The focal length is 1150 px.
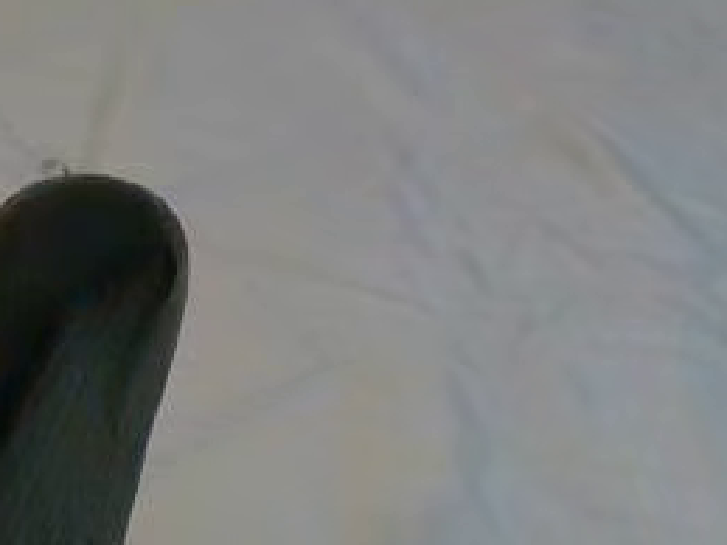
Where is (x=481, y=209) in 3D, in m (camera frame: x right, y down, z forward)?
(0.043, -0.023, 0.409)

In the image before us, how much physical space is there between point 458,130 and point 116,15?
153 millimetres

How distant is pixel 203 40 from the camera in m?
0.474

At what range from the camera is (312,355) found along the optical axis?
1.108ft

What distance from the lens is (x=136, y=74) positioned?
444mm

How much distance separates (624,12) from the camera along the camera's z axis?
57.4 centimetres

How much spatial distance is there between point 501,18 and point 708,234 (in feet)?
0.573

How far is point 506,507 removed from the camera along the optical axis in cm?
30.8

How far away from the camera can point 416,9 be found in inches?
21.09

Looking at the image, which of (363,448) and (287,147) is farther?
(287,147)

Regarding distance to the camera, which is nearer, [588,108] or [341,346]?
[341,346]

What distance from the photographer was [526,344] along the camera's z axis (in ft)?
1.171

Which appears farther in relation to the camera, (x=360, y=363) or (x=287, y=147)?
(x=287, y=147)

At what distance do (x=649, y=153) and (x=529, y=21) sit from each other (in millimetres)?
116

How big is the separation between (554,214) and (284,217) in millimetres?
100

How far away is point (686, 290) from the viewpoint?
391mm

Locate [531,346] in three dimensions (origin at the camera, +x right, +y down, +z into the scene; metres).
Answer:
(0.053, 0.023, 0.356)

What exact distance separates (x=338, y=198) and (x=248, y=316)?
0.236 feet

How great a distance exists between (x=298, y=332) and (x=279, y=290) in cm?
1.9

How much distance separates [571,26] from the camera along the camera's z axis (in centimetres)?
54.8

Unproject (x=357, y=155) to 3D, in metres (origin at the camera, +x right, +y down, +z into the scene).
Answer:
(-0.001, -0.044, 0.425)
